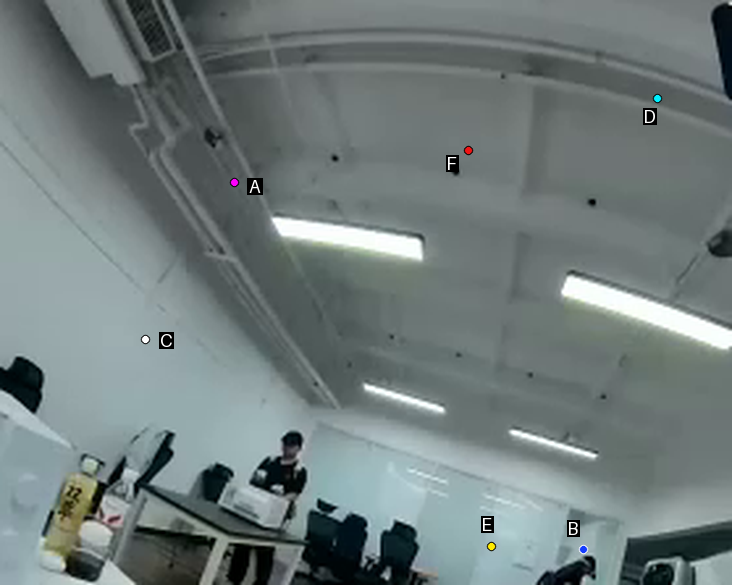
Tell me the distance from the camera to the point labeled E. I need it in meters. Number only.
4.44
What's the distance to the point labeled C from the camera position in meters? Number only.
3.51
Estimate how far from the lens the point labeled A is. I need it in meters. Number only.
3.57
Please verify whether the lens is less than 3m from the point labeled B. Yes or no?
No
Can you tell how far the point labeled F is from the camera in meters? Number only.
2.87
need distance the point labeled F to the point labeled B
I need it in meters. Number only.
5.47
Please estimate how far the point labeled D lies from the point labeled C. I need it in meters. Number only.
4.14
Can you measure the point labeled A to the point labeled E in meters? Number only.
5.30
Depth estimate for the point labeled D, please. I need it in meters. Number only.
1.82
